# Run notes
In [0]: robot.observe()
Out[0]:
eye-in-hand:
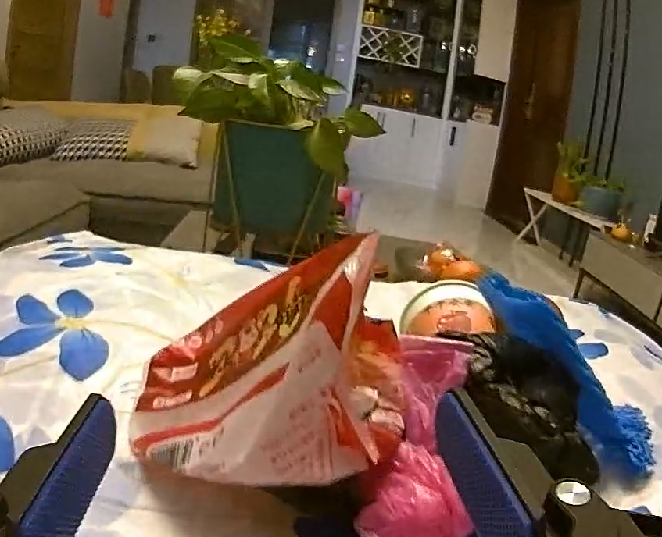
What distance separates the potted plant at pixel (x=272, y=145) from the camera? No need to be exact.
592 mm
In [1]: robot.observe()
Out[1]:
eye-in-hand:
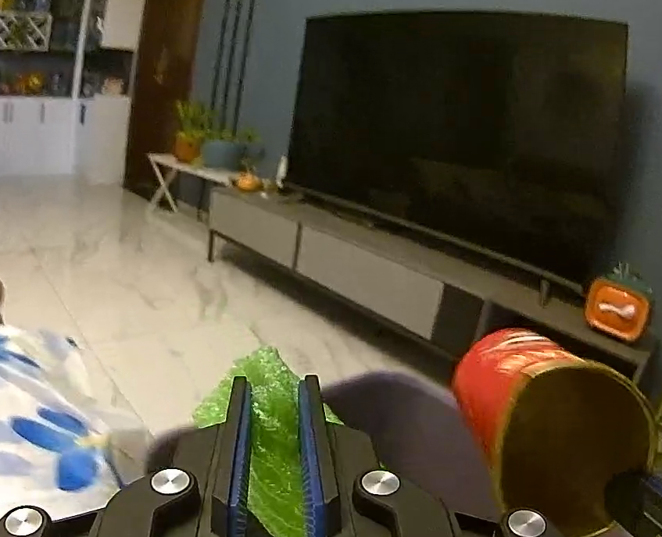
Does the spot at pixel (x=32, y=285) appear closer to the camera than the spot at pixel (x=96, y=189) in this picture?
Yes
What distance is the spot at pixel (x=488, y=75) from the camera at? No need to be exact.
1454 mm
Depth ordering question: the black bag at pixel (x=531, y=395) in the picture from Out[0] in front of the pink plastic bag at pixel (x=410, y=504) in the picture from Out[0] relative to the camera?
No
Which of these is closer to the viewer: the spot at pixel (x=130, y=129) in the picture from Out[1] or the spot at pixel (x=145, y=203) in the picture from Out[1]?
The spot at pixel (x=145, y=203) in the picture from Out[1]
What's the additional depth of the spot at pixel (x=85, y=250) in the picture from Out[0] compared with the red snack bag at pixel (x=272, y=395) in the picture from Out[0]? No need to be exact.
275 mm
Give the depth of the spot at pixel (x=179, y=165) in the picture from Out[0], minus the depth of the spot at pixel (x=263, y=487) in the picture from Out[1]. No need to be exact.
1771 mm
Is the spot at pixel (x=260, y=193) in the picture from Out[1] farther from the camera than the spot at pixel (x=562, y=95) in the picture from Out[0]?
No
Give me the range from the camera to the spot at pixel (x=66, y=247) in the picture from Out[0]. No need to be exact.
435 mm
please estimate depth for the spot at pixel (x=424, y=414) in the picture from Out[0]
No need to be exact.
209 mm
